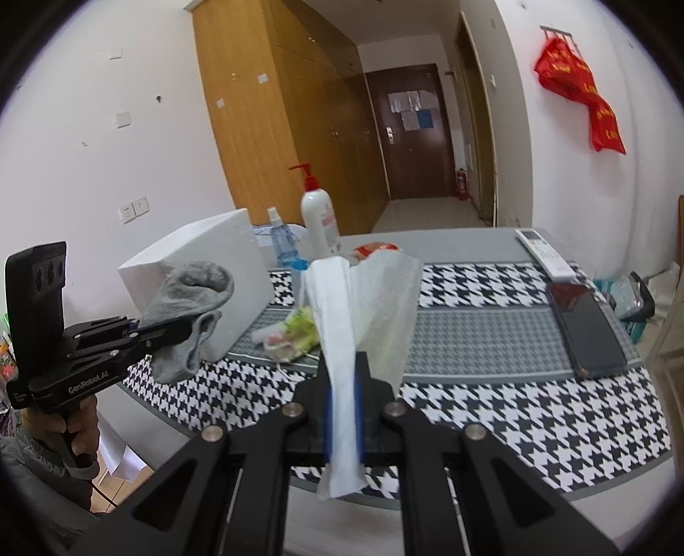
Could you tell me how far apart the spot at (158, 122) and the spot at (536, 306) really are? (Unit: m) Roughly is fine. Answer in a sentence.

Measured in 3D, the distance from the spot at (158, 122) to the spot at (536, 306) is 1.80 m.

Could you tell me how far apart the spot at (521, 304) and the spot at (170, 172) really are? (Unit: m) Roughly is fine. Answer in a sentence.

Measured in 3D, the distance from the spot at (521, 304) to the spot at (170, 172) is 1.67 m.

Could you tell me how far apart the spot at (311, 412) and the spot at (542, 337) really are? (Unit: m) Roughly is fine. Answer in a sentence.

Measured in 3D, the distance from the spot at (311, 412) to the spot at (542, 337) is 0.29 m.

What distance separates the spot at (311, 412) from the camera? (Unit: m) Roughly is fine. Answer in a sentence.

Looking through the camera, the spot at (311, 412) is about 0.07 m away.

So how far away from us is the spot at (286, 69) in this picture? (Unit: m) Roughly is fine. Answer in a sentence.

The spot at (286, 69) appears at a camera distance of 1.17 m.

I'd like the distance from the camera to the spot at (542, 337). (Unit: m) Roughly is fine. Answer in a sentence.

The picture puts the spot at (542, 337) at a depth of 0.23 m.

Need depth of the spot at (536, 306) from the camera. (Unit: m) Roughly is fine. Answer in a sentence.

The estimated depth of the spot at (536, 306) from the camera is 0.27 m.

